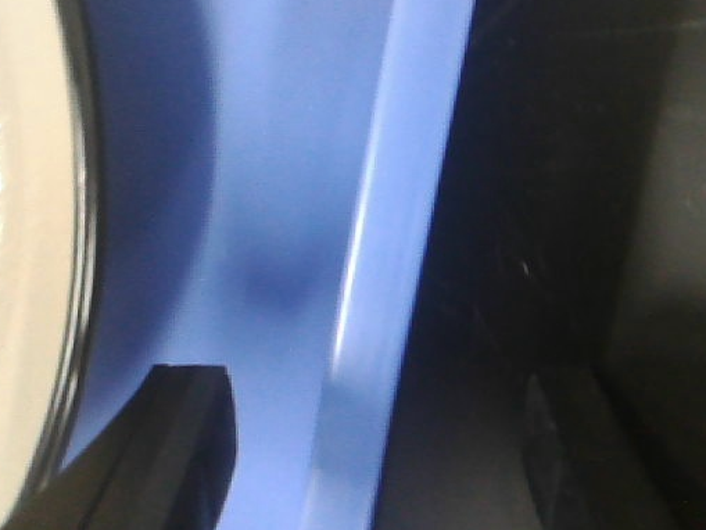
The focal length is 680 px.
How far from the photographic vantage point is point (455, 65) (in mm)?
107

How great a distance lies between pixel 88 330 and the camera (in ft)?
0.357

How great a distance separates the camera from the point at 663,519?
77 millimetres

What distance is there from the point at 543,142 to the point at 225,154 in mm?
66

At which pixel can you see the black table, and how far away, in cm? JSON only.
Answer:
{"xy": [630, 133], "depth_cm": 11.4}

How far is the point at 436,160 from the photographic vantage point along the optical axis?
4.34 inches

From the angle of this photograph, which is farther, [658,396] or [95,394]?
[95,394]

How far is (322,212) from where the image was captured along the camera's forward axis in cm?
14.2

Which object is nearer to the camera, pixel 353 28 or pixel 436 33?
pixel 436 33

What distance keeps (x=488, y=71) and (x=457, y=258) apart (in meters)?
0.036

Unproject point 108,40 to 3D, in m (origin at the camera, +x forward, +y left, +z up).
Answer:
(0.149, 0.053, 0.049)

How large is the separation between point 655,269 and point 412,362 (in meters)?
0.049

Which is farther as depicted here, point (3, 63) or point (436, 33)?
point (3, 63)

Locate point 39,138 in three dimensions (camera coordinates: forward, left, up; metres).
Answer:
(0.122, 0.055, 0.022)

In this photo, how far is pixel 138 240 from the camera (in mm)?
153

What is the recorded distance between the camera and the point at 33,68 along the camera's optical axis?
12.1cm

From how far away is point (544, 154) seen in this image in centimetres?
12.2

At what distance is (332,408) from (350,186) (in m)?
0.046
